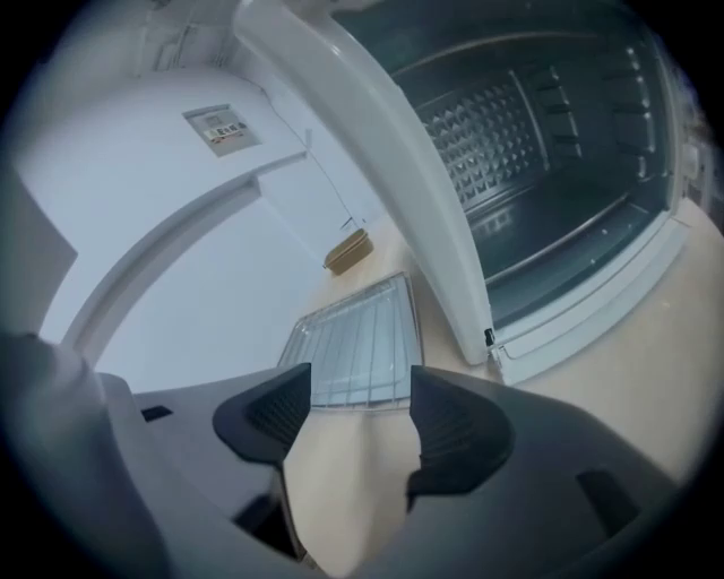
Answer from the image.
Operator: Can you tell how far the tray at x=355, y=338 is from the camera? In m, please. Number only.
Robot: 0.289
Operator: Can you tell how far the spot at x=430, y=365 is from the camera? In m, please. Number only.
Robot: 0.176
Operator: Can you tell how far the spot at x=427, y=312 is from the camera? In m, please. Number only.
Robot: 0.231
